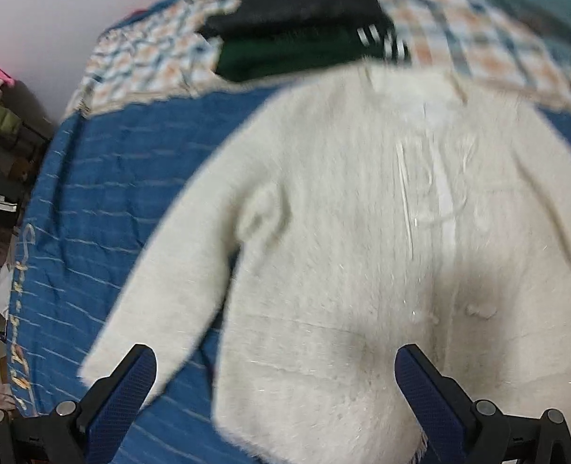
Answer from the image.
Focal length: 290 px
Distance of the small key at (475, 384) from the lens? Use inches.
not in view

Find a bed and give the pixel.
(92, 204)

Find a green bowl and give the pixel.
can't see any green bowl

